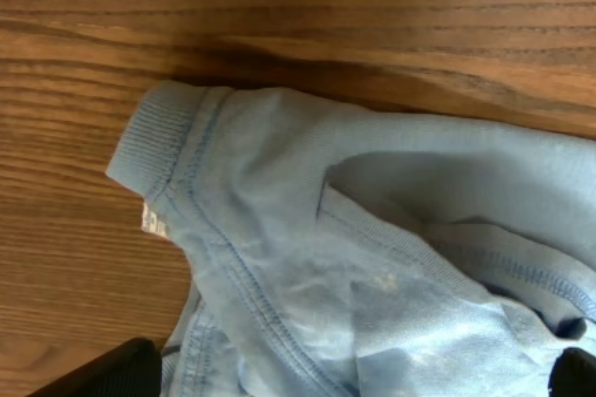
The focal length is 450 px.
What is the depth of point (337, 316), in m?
0.168
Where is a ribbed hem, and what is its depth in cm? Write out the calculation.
Location: (154, 136)
Edge pixels: (131, 190), (178, 83)
Size in the image = √((178 - 131)² + (190 - 83)²) = 117 px
Physical size ≈ 3.9 cm
Depth = focal length · physical size / size in the image = 450 · 3.9 / 117 = 15.0 cm
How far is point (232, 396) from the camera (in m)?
0.221
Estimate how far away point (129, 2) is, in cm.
14.8
